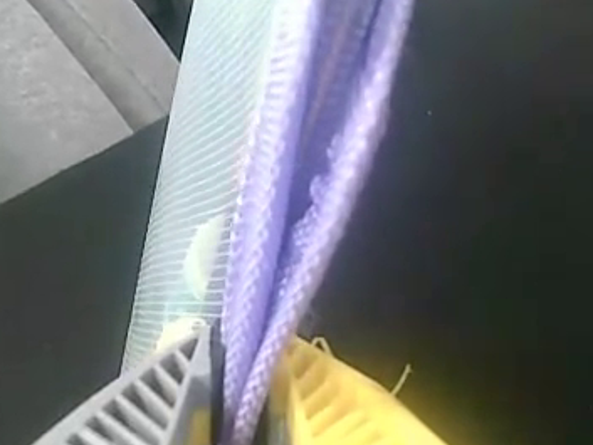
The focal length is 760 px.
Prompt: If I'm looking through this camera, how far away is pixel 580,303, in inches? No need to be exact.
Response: 11 in

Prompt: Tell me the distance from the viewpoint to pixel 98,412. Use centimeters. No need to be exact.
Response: 10 cm

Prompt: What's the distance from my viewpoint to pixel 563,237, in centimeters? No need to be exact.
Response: 29 cm

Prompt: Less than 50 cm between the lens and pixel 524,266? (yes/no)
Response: yes

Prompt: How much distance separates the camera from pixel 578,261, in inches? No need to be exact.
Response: 11 in

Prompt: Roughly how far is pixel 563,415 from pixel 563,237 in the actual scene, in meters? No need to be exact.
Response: 0.07 m

